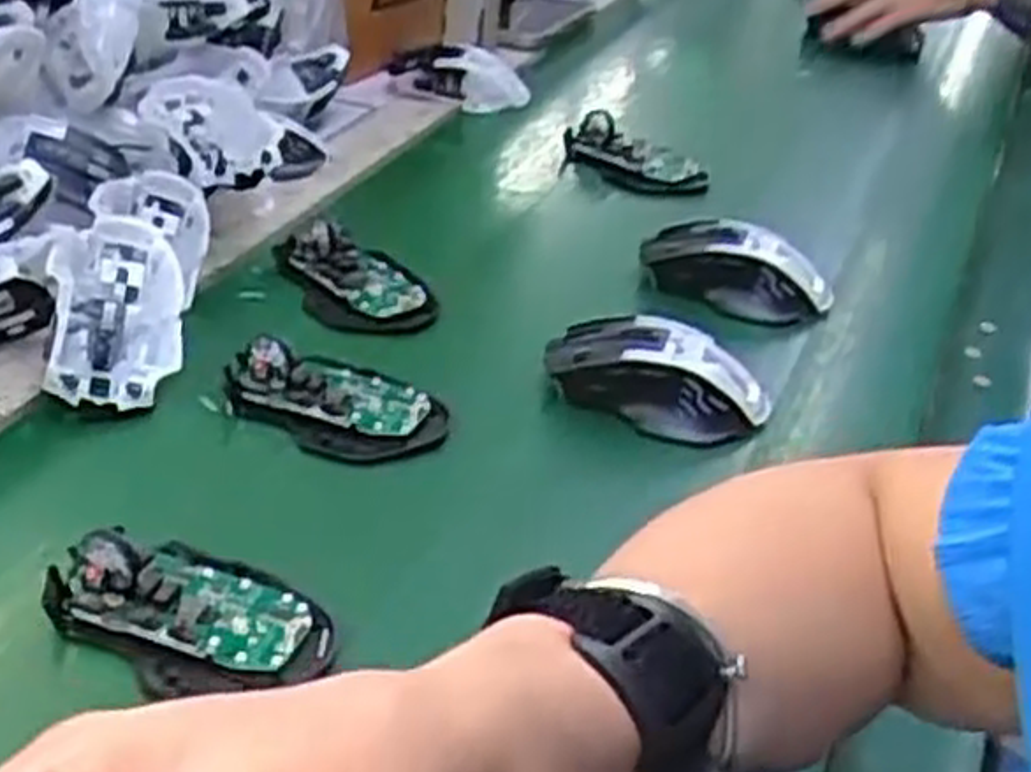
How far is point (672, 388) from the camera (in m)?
0.640
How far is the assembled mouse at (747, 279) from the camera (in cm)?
76.9
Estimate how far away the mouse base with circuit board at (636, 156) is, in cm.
94.0
